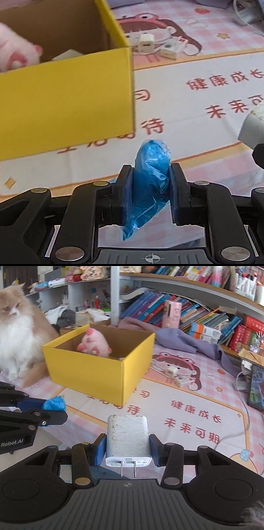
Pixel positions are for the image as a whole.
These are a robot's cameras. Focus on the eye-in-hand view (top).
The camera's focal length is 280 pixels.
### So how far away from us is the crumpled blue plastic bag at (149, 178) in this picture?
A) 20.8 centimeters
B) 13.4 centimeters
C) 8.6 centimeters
B

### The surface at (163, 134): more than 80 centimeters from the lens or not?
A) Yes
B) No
B

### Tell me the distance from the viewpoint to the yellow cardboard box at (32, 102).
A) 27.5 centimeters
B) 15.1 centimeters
A

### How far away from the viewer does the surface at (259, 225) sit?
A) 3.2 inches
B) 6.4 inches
A

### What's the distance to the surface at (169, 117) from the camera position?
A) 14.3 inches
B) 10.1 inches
A

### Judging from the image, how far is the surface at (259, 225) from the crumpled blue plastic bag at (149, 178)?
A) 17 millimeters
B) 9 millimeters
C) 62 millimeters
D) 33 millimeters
C

